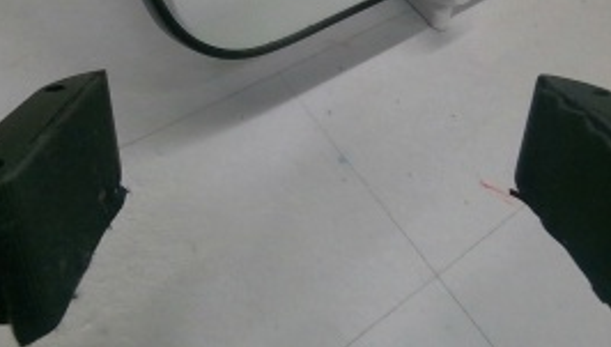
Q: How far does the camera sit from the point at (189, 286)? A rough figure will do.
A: 15 centimetres.
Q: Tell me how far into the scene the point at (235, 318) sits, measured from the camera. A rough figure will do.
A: 15 centimetres.
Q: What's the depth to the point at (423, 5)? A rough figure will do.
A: 21 centimetres.
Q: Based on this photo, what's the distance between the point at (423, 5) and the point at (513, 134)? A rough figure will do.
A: 6 centimetres.
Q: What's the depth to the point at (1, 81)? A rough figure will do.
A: 17 centimetres.
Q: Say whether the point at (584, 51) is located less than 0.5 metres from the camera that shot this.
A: Yes.
